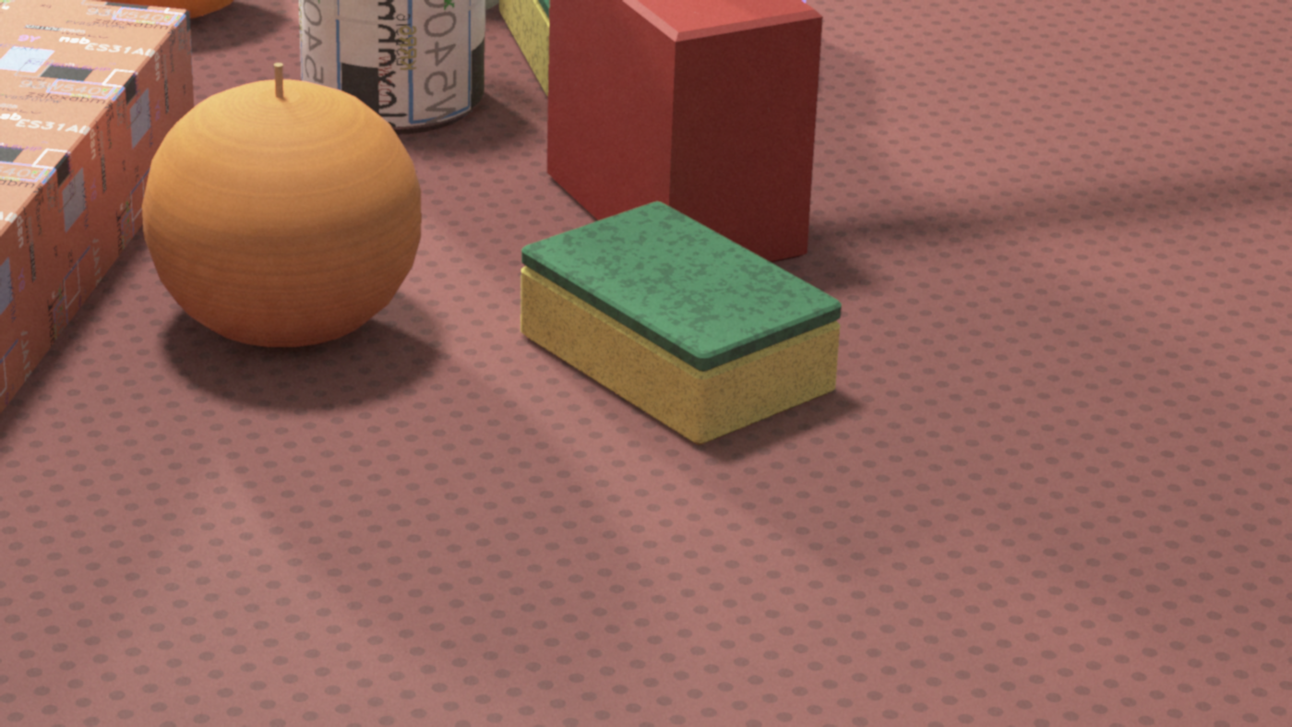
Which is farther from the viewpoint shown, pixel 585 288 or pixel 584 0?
pixel 584 0

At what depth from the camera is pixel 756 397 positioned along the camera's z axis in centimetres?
83.4

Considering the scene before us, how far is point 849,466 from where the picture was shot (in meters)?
0.822

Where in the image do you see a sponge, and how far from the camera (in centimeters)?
(680,320), 83.0 centimeters

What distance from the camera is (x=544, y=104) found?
3.402ft

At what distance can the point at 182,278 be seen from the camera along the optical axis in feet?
2.756

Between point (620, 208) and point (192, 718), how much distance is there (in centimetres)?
28.6

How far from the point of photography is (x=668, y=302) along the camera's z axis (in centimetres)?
84.0

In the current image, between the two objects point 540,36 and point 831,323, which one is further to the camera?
point 540,36

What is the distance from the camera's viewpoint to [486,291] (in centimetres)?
90.8

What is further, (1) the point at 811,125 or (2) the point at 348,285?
(1) the point at 811,125

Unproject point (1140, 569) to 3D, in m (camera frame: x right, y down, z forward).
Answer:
(0.135, 0.056, 0.779)

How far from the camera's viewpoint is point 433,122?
3.307ft

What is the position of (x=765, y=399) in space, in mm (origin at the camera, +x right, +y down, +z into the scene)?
(35, 11, 837)

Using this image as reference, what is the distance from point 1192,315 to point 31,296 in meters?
0.363

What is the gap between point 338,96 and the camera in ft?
2.803

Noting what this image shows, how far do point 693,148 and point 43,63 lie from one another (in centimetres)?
21.3

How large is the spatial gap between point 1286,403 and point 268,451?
30.6 centimetres
